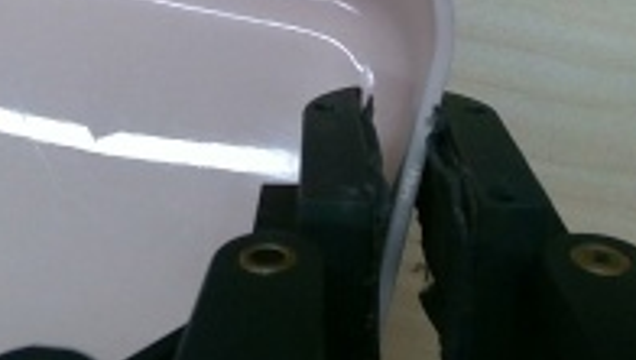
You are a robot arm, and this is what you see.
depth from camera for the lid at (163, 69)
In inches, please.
It's about 6.4 inches away.
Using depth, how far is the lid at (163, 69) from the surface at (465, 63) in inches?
3.4 inches or so.
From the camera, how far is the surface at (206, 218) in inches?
I'd estimate 6.2 inches.
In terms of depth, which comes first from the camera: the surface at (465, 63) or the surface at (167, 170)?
The surface at (167, 170), by the look of it.
